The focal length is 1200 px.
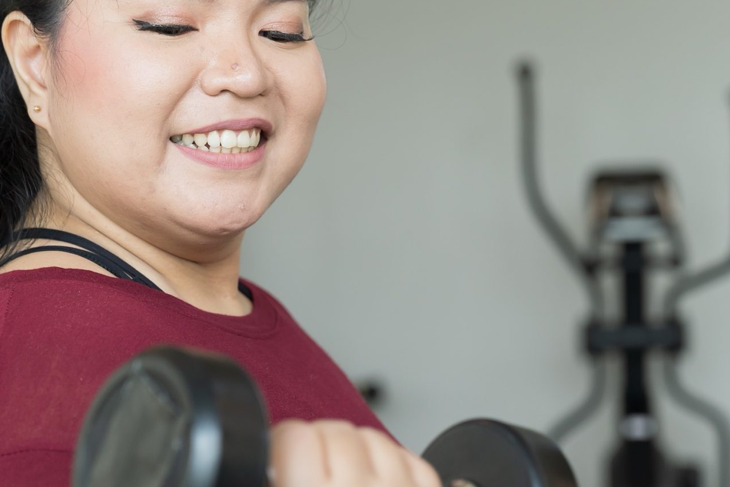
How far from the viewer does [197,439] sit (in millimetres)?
412

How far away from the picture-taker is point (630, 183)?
3200mm

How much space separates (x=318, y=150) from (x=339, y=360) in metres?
0.68

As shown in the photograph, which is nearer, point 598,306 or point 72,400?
point 72,400

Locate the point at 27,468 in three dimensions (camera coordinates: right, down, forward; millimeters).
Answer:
(-141, 94, 509)

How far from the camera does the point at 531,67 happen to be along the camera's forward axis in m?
3.68

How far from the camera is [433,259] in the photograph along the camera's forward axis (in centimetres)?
383

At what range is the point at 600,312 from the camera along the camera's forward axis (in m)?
3.50

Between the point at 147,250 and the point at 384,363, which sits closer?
the point at 147,250

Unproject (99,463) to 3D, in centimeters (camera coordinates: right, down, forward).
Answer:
(-10, 8, 44)

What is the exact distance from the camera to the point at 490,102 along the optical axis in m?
3.82

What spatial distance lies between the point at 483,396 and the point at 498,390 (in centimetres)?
5

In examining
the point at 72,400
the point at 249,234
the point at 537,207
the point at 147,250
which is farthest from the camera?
the point at 249,234

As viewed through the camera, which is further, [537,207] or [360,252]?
[360,252]

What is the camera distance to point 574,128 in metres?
3.78

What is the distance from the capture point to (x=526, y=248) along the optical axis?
379 centimetres

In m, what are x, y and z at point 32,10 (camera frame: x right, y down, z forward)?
(-0.20, -0.14, 0.74)

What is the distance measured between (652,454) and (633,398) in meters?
0.16

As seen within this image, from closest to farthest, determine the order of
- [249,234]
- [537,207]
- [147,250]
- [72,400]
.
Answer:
[72,400]
[147,250]
[537,207]
[249,234]

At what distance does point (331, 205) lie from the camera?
3.86m

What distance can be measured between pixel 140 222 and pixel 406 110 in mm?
3171

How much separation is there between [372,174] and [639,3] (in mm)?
1006

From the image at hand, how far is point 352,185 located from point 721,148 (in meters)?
1.17
